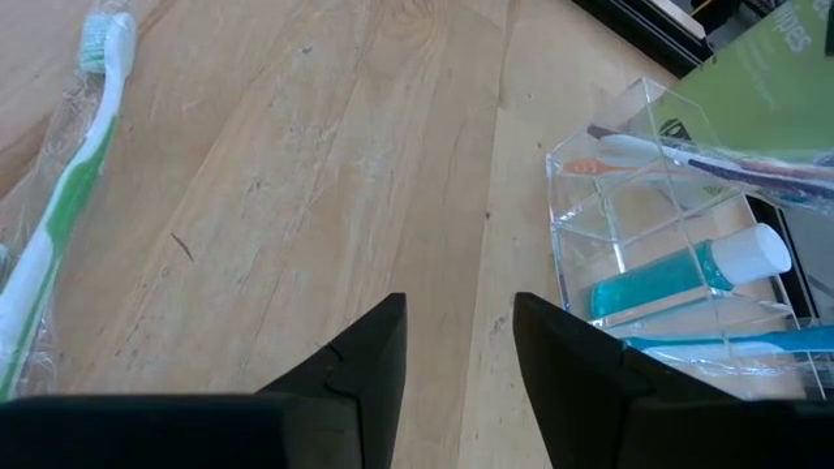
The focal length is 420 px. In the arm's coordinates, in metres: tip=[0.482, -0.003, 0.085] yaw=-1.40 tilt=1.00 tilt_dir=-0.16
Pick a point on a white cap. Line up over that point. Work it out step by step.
White cap: pixel (751, 254)
Where the gripper would land: (355, 377)
Error right in the picture ≈ 0.138 m
Error up in the picture ≈ 0.044 m
Picture right, in the arm's axes = (cos(yaw), sin(yaw)) = (cos(-1.40), sin(-1.40)) = (0.170, -0.985)
Picture up, in the arm's axes = (-sin(yaw), cos(yaw)) = (0.985, 0.170)
Move = error right × picture right + error up × picture up = 0.138 × (0.170, -0.985) + 0.044 × (0.985, 0.170) = (0.067, -0.128) m
Goal = tip + move = (0.482, -0.003) + (0.067, -0.128) = (0.549, -0.131) m
Distance to move = √(0.067² + (-0.128)²) = 0.144 m
Already lined up (within 0.02 m)? 0.144 ≥ 0.02, so no
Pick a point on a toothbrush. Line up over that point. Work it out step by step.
Toothbrush: pixel (108, 37)
Where the gripper would land: (355, 377)
Error right in the picture ≈ -0.121 m
Error up in the picture ≈ 0.111 m
Picture right, in the arm's axes = (cos(yaw), sin(yaw)) = (cos(-1.40), sin(-1.40)) = (0.170, -0.985)
Picture up, in the arm's axes = (-sin(yaw), cos(yaw)) = (0.985, 0.170)
Move = error right × picture right + error up × picture up = -0.121 × (0.170, -0.985) + 0.111 × (0.985, 0.170) = (0.089, 0.138) m
Goal = tip + move = (0.482, -0.003) + (0.089, 0.138) = (0.571, 0.135) m
Distance to move = √(0.089² + 0.138²) = 0.164 m
Already lined up (within 0.02 m)? 0.164 ≥ 0.02, so no
